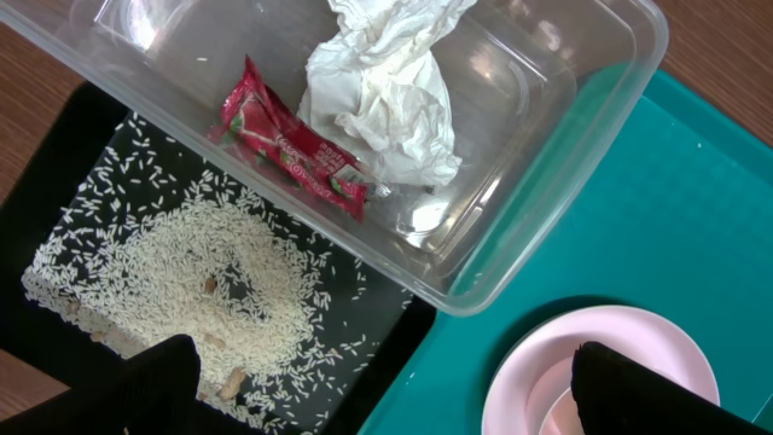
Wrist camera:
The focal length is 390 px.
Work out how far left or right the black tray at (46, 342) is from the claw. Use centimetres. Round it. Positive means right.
-25

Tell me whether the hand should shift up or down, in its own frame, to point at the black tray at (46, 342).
down

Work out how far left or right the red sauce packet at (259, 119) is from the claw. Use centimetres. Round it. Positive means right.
-8

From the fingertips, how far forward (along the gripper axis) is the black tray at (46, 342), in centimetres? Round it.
14

